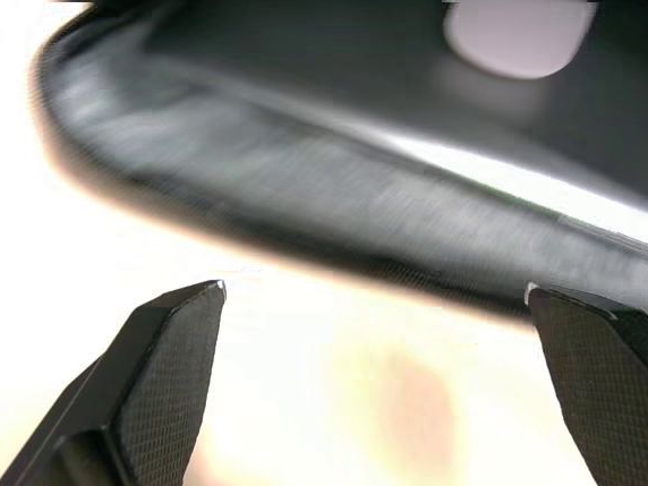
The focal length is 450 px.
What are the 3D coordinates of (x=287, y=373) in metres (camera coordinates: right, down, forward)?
(-0.011, 0.039, 0.133)

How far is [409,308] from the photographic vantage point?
14.8 cm

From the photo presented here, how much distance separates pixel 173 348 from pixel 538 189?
144mm

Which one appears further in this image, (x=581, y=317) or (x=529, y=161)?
(x=529, y=161)

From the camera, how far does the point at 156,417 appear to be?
0.07 m

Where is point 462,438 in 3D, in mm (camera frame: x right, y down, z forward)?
(39, 56, 124)

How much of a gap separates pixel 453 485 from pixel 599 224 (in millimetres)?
106

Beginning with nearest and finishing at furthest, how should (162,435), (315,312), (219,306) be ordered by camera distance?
(162,435), (219,306), (315,312)

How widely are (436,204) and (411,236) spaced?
0.02 m

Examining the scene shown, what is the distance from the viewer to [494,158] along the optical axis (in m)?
0.17

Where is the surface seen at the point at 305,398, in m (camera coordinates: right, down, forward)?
(-0.005, 0.045, 0.129)

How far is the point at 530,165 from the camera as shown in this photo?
0.555 ft

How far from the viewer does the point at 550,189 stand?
0.16m

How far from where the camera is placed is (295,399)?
0.421 ft

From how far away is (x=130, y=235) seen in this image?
0.511ft

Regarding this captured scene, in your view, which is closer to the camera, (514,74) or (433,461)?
(433,461)

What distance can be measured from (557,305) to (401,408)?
0.06 m

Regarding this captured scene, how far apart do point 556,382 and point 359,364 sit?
6.1 centimetres

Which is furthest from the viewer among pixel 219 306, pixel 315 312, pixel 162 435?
pixel 315 312

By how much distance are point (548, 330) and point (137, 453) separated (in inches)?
3.16

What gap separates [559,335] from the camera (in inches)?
3.45

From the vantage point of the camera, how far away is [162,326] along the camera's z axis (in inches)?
2.82

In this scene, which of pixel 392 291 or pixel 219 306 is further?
pixel 392 291
